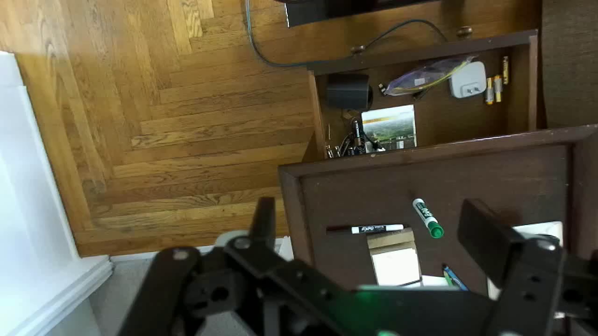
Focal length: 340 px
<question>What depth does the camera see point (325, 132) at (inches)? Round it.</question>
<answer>27</answer>
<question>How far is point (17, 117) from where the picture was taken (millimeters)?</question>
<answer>1295</answer>
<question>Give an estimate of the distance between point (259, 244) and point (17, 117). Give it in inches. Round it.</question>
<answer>63</answer>
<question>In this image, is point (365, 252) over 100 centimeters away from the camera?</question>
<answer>no</answer>
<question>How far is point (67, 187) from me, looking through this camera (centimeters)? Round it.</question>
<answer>143</answer>
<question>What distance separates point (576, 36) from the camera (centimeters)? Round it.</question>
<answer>88</answer>
